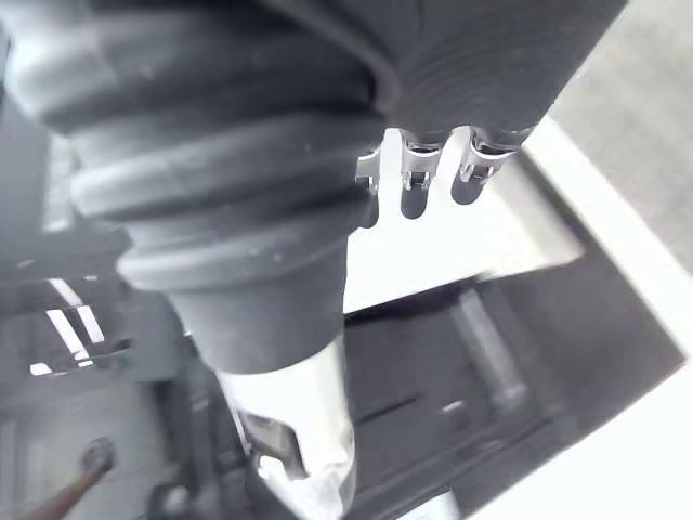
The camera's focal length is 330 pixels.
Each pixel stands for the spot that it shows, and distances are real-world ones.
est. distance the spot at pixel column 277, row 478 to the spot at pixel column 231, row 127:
6.8 cm.
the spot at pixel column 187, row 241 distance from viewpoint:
5.7 cm.
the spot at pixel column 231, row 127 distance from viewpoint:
4.9 cm.
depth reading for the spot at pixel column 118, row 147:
5.1 cm.
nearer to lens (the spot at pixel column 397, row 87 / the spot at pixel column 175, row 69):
The spot at pixel column 175, row 69.
